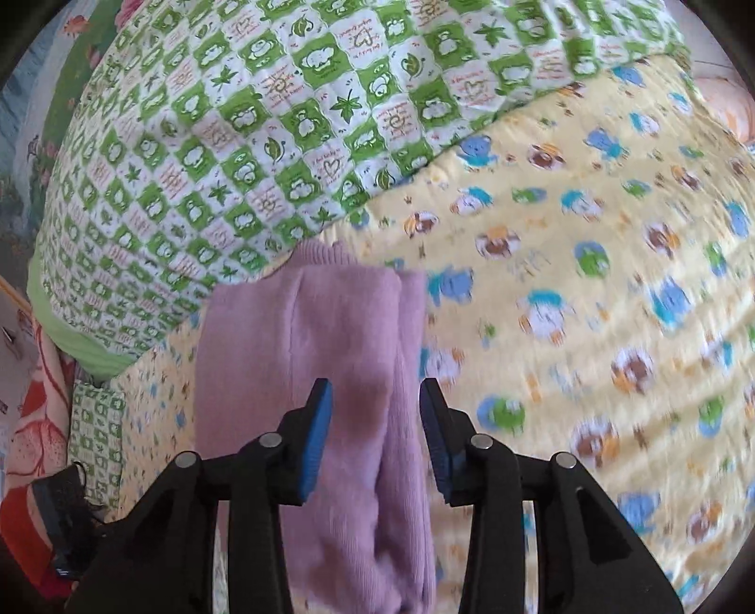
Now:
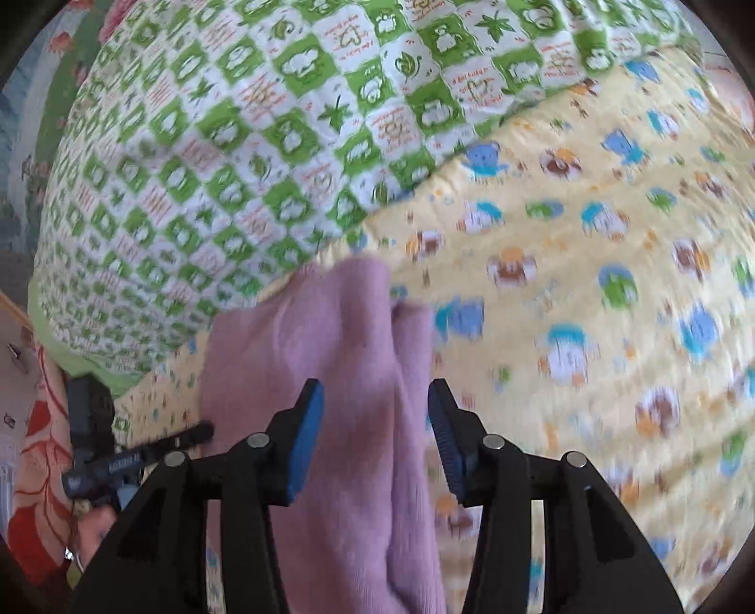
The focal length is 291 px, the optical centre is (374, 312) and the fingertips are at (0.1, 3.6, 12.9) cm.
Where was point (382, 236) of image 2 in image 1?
[383, 216]
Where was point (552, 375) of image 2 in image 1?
[533, 332]
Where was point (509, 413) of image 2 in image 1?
[495, 367]
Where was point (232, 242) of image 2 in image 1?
[243, 219]
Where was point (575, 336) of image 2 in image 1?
[553, 299]
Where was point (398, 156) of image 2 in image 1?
[400, 145]
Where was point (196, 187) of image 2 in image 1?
[212, 166]
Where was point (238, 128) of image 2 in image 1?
[257, 113]
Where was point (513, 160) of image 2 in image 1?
[502, 152]
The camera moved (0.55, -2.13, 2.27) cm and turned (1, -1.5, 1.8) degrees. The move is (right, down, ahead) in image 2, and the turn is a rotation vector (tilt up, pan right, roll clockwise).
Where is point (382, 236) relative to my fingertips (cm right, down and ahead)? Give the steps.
Same point in image 1: (383, 216)
Lens distortion: too large to triangulate
Depth by eye: about 24.1 cm
Right of the camera = (x - centre x) * depth / focal length = (382 - 374) * 24.1 / 291 = 0.7 cm
Down from the camera = (y - centre y) * depth / focal length = (236 - 312) * 24.1 / 291 = -6.3 cm
From the fingertips = (right, down, depth) - fingertips = (0.7, -6.3, 24.1) - (0.1, 3.6, 12.9) = (0.6, -9.9, 11.2) cm
Between the fingers? no
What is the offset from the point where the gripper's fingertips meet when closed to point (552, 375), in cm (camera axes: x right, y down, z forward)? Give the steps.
Same point in image 1: (533, 332)
Lens distortion: too large to triangulate
Depth by eye: about 13.0 cm
Right of the camera: about 9.4 cm
Down from the camera: about 3.3 cm
From the fingertips = (right, down, depth) - fingertips = (9.4, 3.3, 13.0) - (0.1, 3.6, 12.9) = (9.3, -0.3, 0.1) cm
Between the fingers? no
